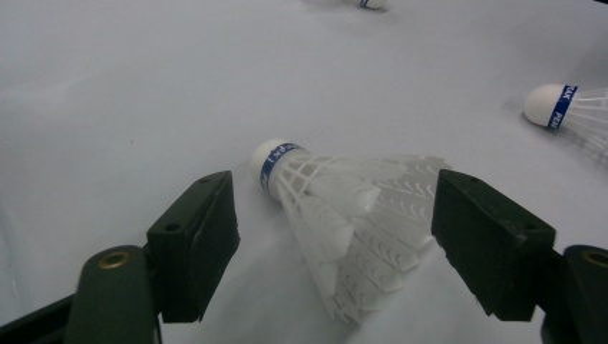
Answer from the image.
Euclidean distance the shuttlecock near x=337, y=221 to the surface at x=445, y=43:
10 inches.
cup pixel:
Not visible.
